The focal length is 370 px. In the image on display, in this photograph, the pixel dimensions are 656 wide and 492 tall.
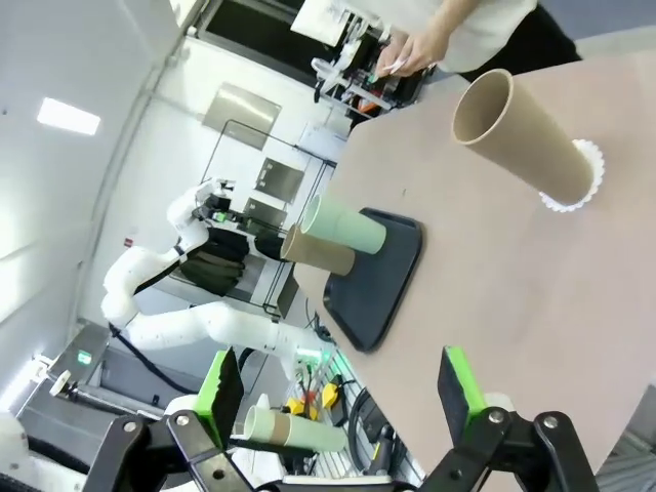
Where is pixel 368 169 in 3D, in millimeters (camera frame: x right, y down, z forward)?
(108, -240, 993)

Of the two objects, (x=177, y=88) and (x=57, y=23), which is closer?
(x=57, y=23)

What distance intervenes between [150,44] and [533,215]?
14.102 feet

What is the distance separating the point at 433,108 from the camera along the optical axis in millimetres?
759

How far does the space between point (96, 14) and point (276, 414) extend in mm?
3290

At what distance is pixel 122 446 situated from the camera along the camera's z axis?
0.081 m

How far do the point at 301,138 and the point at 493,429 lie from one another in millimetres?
4496

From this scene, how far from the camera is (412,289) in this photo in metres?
0.608

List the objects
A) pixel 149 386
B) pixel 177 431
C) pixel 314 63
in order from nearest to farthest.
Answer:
pixel 177 431
pixel 314 63
pixel 149 386

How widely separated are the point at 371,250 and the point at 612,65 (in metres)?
0.566

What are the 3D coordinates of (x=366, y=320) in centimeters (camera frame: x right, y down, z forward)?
(7.3, 12.2, 71.0)

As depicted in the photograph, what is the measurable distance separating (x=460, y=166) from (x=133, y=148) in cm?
440.5

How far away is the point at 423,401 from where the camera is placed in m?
0.476

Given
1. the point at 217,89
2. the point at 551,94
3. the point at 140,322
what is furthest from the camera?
the point at 217,89

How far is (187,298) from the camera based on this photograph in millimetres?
4181

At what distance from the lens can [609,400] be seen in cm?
24.2

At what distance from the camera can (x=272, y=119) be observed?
4.328m

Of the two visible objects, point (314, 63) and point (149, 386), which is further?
point (149, 386)

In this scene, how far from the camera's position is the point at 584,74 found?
0.368 meters

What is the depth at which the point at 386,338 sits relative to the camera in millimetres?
623

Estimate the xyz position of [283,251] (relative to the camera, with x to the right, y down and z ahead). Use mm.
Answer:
(-106, -13, 857)

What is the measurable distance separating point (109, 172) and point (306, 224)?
401.8cm

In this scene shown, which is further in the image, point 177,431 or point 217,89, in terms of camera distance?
point 217,89
